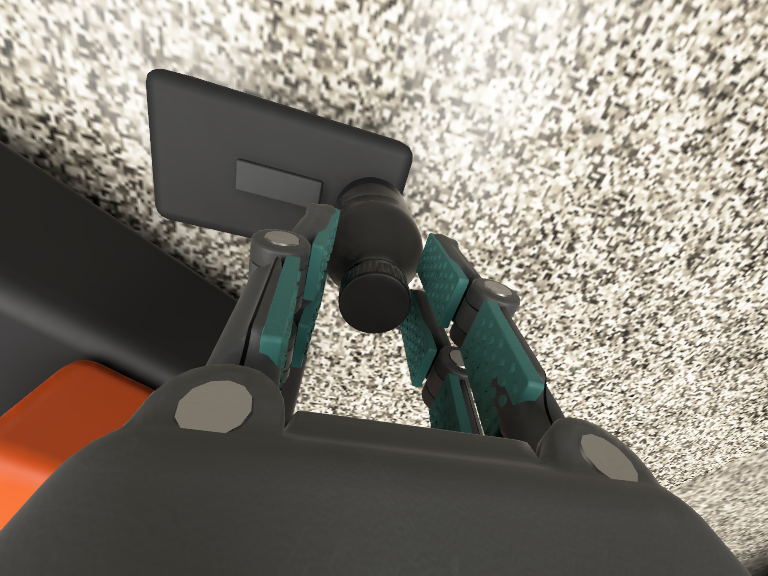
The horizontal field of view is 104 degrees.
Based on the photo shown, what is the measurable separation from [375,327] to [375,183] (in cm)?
10.8

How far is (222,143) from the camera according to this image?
204mm

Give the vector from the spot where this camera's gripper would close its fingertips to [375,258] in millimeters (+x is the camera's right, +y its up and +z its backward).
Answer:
(2, 12, 11)

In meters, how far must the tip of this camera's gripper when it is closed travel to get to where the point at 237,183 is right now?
0.15

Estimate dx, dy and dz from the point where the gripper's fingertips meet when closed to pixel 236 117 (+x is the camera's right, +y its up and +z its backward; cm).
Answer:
(-9.2, 11.2, -6.8)

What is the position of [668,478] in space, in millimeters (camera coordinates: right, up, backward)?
(521, -349, -551)

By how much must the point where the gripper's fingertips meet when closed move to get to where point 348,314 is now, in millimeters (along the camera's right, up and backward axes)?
(-9, -10, 14)

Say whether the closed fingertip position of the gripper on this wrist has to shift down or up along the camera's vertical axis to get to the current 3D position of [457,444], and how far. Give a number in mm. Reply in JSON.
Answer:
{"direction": "down", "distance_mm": 23}

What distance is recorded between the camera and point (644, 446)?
498 mm

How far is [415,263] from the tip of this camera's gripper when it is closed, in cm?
3.2

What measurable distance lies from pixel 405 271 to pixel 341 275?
3.0 cm

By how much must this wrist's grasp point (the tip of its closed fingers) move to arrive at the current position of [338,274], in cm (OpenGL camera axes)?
(-1.7, 0.7, -1.4)

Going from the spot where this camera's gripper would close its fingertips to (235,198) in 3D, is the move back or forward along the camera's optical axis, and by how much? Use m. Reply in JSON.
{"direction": "forward", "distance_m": 0.093}

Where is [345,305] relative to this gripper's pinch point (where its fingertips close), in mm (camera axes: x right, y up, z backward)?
(-10, -6, 16)

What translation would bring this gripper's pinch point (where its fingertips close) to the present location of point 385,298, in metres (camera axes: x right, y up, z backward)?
(0.005, -0.004, 0.017)

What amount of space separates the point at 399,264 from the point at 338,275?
3.0cm

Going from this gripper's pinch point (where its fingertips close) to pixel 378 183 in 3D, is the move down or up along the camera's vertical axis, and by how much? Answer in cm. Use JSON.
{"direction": "up", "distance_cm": 6.7}

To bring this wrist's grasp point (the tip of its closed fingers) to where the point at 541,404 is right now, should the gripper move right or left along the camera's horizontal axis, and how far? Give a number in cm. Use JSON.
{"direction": "right", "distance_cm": 3.7}

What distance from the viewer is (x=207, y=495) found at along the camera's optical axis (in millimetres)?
27

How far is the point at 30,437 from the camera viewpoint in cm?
14.7
